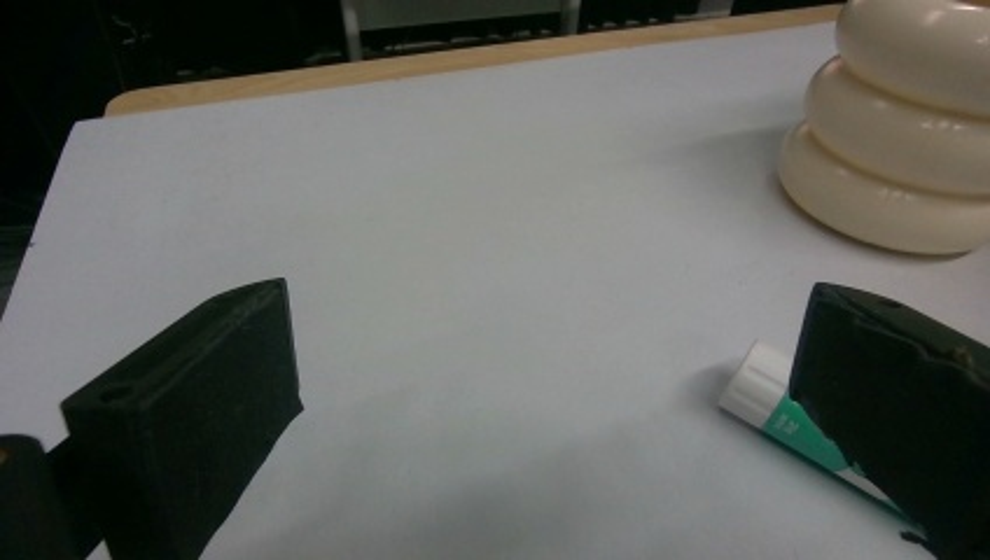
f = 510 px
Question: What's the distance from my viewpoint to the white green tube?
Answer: About 0.153 m.

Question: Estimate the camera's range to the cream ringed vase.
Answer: That's 0.209 m.

